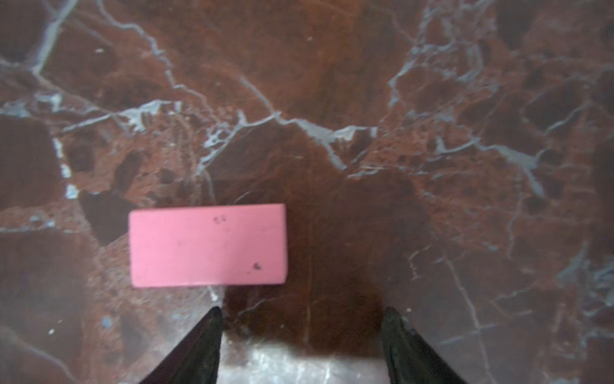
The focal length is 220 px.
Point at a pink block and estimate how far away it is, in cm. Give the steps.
Location: (203, 245)
Edges: (130, 249), (286, 243)
Apparent size = sqrt((286 - 130)^2 + (249 - 243)^2) = 156 px
Actual size: about 6.2 cm
Depth = focal length * actual size / apparent size = 220 * 6.2 / 156 = 8.7 cm
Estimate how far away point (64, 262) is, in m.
0.102
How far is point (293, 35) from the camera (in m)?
0.098
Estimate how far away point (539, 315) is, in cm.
9.6
